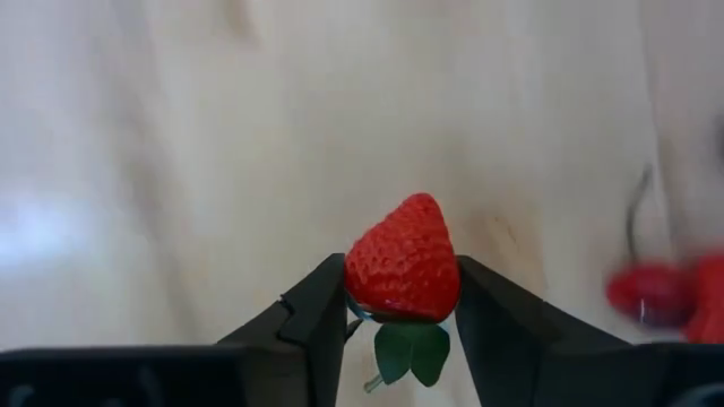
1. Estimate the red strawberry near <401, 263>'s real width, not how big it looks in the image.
Around 2.7 cm
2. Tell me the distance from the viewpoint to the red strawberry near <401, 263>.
Around 8.6 cm
